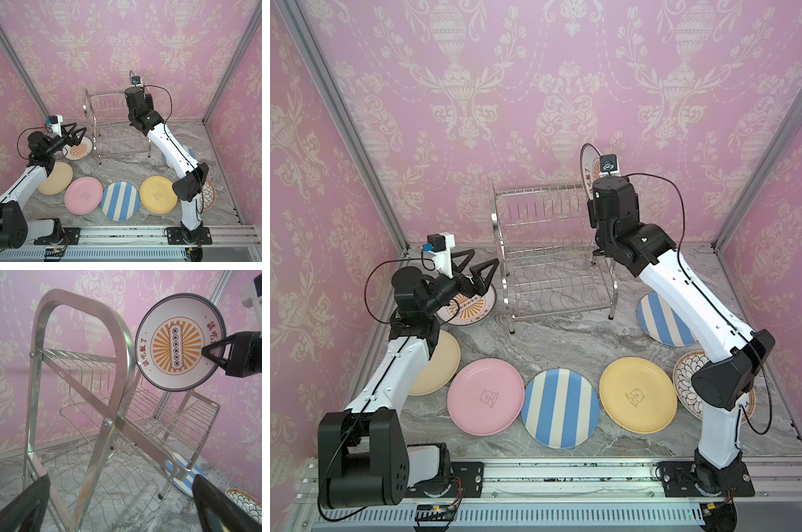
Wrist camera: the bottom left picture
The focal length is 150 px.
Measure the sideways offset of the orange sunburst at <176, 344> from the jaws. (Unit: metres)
0.133 m to the right.

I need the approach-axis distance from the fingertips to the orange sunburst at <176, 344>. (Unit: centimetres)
Around 30.5 cm.

